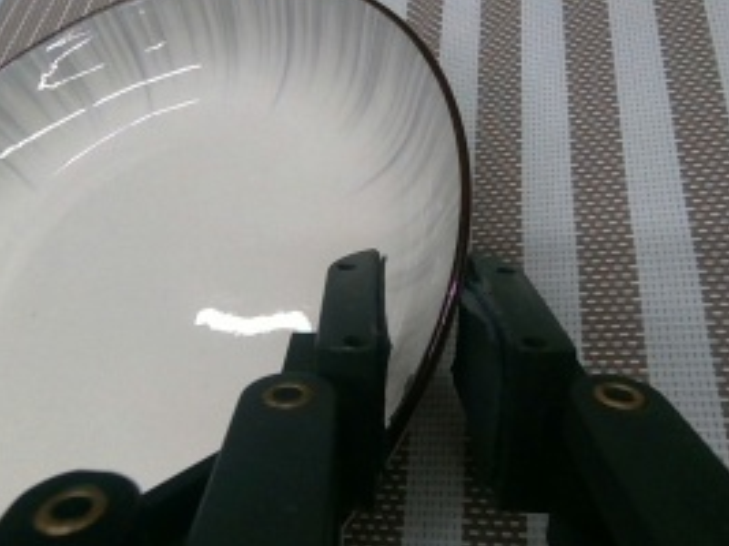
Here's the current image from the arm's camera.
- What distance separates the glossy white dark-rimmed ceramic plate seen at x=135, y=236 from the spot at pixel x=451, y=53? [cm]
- 10.3cm
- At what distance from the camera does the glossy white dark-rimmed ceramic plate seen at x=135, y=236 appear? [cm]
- 17.0cm
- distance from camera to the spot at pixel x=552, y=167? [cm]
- 13.8cm
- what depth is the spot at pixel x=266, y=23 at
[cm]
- 15.9cm
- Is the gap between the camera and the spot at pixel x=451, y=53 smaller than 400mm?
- yes
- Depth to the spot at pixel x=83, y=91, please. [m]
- 0.181m
